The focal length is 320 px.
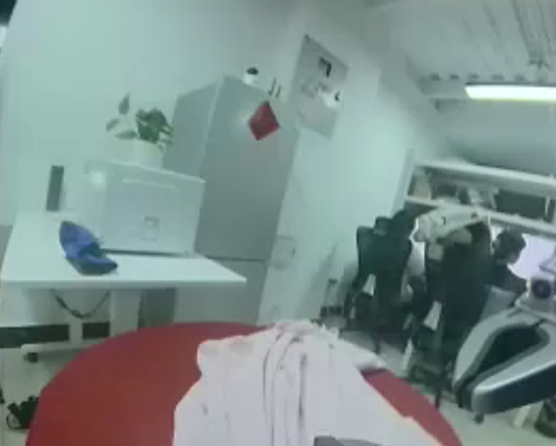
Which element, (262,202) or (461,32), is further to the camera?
(461,32)

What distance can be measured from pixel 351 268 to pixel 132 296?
6.510 feet

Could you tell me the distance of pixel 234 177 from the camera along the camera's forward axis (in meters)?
1.537

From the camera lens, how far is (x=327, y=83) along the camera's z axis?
230.8 cm

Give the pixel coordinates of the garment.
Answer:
(268,387)

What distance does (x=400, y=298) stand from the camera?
2374 millimetres

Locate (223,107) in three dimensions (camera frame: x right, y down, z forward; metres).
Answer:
(-0.241, -0.516, 1.430)

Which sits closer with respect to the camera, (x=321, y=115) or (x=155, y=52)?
(x=155, y=52)

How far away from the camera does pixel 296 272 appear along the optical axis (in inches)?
95.81

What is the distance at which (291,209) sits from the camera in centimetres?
229.4

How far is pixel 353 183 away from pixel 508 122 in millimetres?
2301

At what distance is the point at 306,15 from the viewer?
2089mm

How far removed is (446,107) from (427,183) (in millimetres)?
1156

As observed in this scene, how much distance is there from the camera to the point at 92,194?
0.910m

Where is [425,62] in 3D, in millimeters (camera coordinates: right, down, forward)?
(1537, -1798, 3197)

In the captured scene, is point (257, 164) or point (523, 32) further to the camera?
point (523, 32)

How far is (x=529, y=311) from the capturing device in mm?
192

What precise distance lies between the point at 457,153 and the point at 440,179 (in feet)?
3.499
